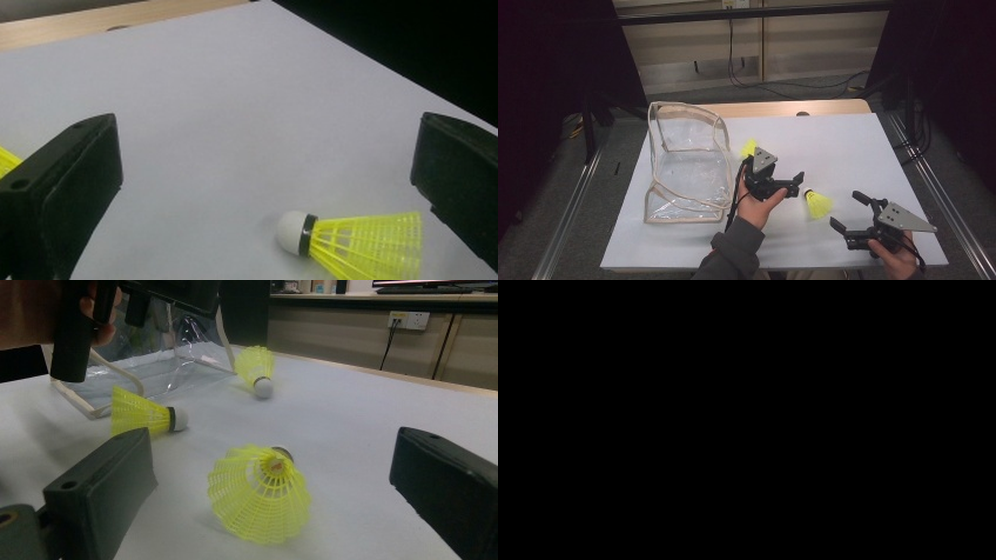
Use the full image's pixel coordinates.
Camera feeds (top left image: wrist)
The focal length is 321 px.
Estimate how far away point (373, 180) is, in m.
0.27
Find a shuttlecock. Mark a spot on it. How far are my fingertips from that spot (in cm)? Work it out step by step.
Where the fingertips would meet: at (260, 127), depth ~ 11.4 cm
Shuttlecock: at (354, 242), depth ~ 18.0 cm
Forward = object depth - fingertip depth = 18.0 - 11.4 = 6.6 cm
Right of the fingertips ~ 5.9 cm
Down from the fingertips ~ 7.0 cm
Total distance = sqrt(forward**2 + right**2 + down**2) = sqrt(6.6**2 + 5.9**2 + 7.0**2) = 11.3 cm
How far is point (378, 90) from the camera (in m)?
0.38
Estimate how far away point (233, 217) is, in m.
0.22
